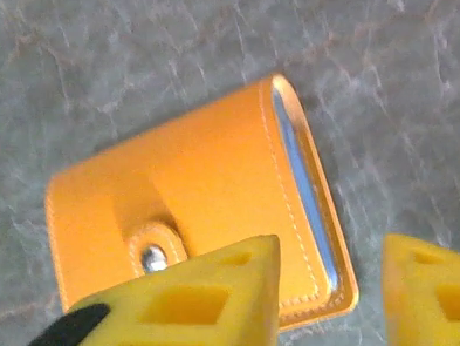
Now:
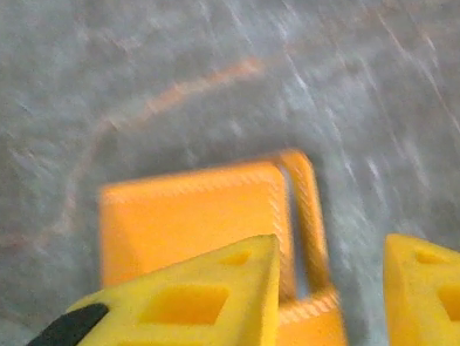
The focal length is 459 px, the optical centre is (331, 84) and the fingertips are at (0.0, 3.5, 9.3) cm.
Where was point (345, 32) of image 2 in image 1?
[298, 69]
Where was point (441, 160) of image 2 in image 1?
[397, 172]
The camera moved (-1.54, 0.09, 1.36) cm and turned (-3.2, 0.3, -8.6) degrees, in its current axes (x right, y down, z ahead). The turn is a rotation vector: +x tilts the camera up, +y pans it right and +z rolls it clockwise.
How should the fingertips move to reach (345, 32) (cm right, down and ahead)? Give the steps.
Match in image 1: (298, 69)
Lens distortion: small
With the camera's turn undone = (298, 69) rotated by (3.2, -0.3, 8.6) degrees = (300, 38)
Parallax in x = 300 - 345 = -45 px
Pixels from centre = 300 - 331 = -31 px
Depth = (focal length * move right - pixels from centre * move ahead) / parallax = (459 * (-1.54) - (-31) * 1.36) / (-45) = (-706.86 - (-42.16)) / (-45) = -664.7 / (-45) = 14.8 cm
Right of the camera = (x - centre x) * depth / focal length = (345 - 331) * 14.8 / 459 = 0.5 cm
Down from the camera = (y - centre y) * depth / focal length = (32 - 84) * 14.8 / 459 = -1.7 cm
Offset = (right, down, depth) - fingertips = (0.5, -1.7, 14.8) - (0.0, 3.5, 9.3) = (0.5, -5.2, 5.5) cm
Would closing now pinch that exact spot? no
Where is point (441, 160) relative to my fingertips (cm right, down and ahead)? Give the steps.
Match in image 1: (397, 172)
Lens distortion: small
With the camera's turn undone = (397, 172) rotated by (3.2, -0.3, 8.6) degrees = (382, 154)
Parallax in x = 382 - 441 = -59 px
Pixels from centre = 382 - 331 = 51 px
Depth = (focal length * move right - pixels from centre * move ahead) / parallax = (459 * (-1.54) - 51 * 1.36) / (-59) = (-706.86 - 69.36) / (-59) = -776.22 / (-59) = 13.2 cm
Right of the camera = (x - centre x) * depth / focal length = (441 - 331) * 13.2 / 459 = 3.2 cm
Down from the camera = (y - centre y) * depth / focal length = (160 - 84) * 13.2 / 459 = 2.2 cm
Offset = (right, down, depth) - fingertips = (3.2, 2.2, 13.2) - (0.0, 3.5, 9.3) = (3.2, -1.3, 3.9) cm
Would closing now pinch that exact spot? no
